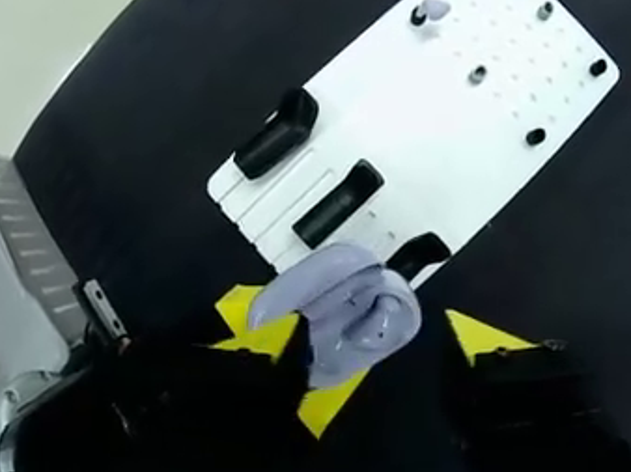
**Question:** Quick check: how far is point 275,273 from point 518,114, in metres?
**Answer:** That's roughly 0.206 metres.

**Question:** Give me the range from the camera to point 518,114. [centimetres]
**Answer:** Its depth is about 23.8 centimetres.

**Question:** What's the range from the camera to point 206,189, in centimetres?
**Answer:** Roughly 29.0 centimetres from the viewpoint.

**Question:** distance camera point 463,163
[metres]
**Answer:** Its depth is about 0.249 metres.

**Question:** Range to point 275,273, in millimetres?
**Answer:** Point 275,273 sits about 285 millimetres away.

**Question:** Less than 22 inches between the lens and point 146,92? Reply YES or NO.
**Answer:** YES

